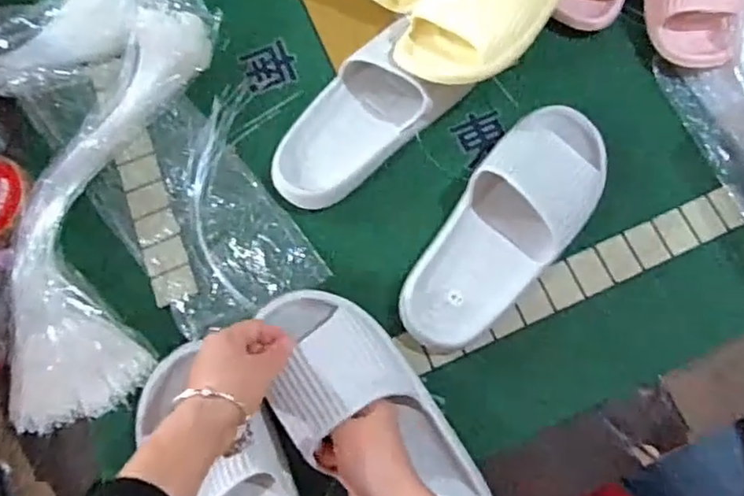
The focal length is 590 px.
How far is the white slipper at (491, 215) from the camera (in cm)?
54.1
